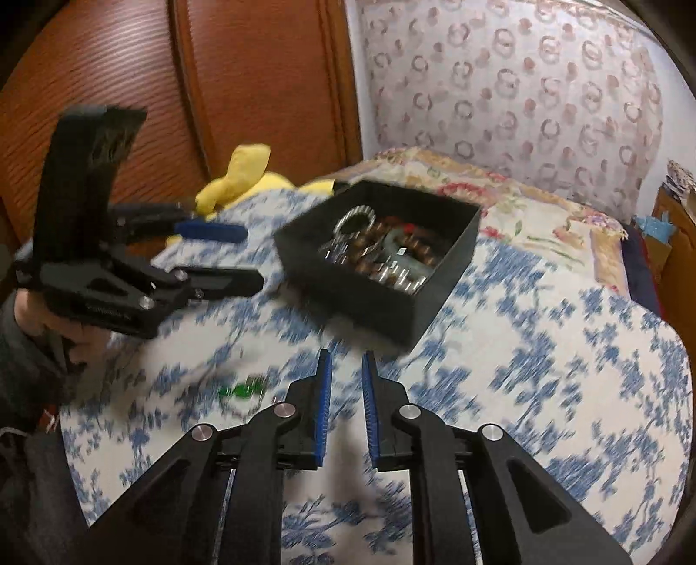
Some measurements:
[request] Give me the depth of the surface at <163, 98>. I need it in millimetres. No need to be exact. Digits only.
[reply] 520
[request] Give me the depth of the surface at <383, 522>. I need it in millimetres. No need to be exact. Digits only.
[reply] 100
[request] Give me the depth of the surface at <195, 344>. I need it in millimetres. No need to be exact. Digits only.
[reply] 204
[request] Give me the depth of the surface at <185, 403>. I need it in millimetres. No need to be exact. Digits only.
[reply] 163
